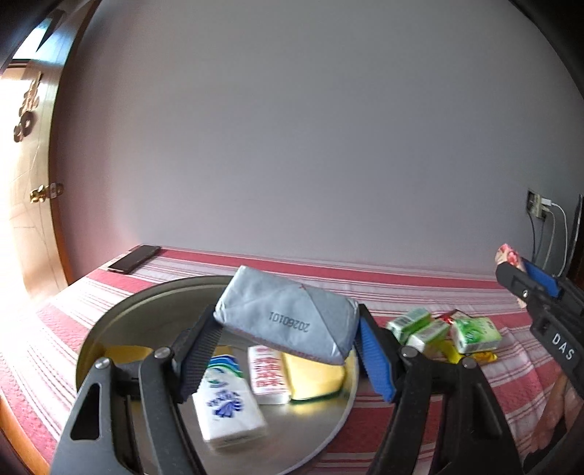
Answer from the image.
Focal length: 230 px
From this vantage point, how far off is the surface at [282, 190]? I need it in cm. 49.1 centimeters
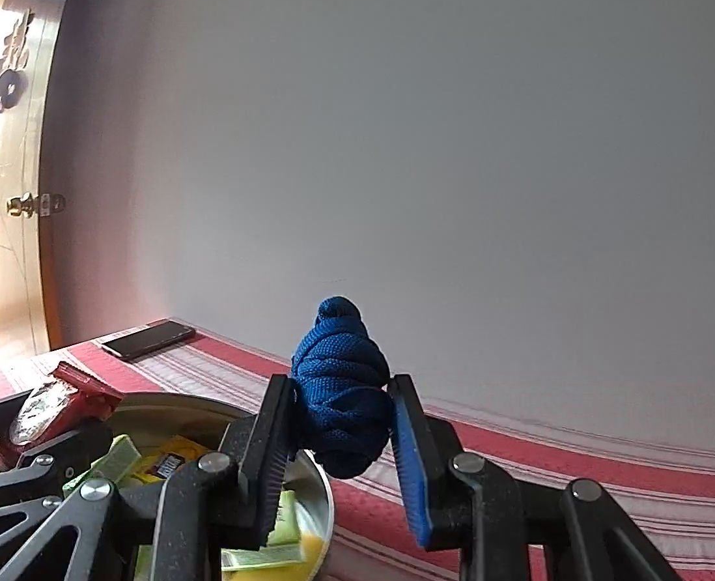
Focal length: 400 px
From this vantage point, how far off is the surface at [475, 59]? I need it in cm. 40.3 centimeters
